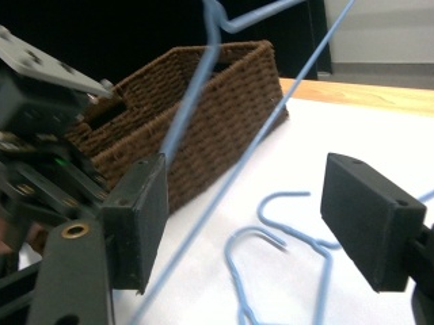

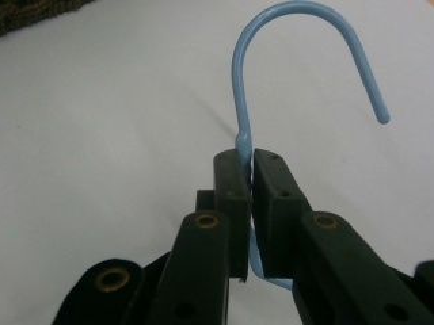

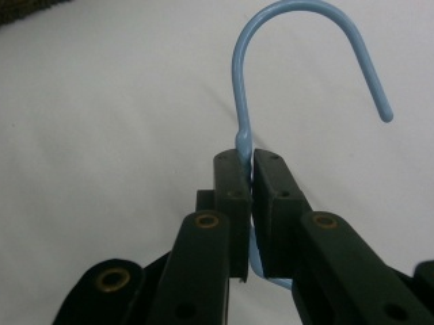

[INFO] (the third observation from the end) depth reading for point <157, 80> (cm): 58.1
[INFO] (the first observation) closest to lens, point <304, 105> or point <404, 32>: point <304, 105>
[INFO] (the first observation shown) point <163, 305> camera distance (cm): 28.3
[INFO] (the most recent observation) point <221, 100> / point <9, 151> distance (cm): 12.8
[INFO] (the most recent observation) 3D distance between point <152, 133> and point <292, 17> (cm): 13.2
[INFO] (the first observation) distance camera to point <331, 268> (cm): 25.4
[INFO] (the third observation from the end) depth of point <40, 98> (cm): 16.5
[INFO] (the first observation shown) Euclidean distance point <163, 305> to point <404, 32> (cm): 172.2
